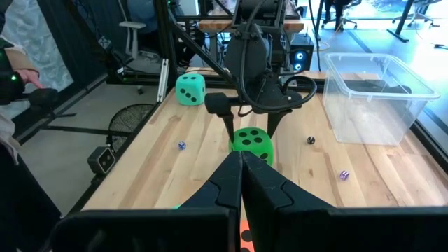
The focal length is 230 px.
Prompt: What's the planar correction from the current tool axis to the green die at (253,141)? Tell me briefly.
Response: It's 0.050 m right and 0.142 m down.

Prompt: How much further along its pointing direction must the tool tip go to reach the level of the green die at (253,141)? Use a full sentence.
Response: In the gripper's forward direction, the gap from the tips to the green die at (253,141) measures 0.327 m.

